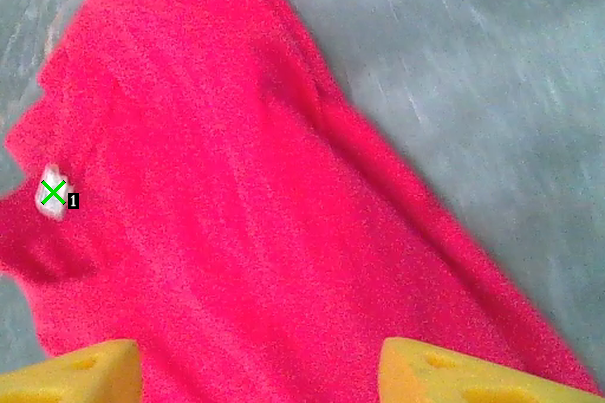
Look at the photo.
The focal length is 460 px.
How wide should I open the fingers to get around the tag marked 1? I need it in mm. 19 millimeters
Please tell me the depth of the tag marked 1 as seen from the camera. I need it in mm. 243 millimeters
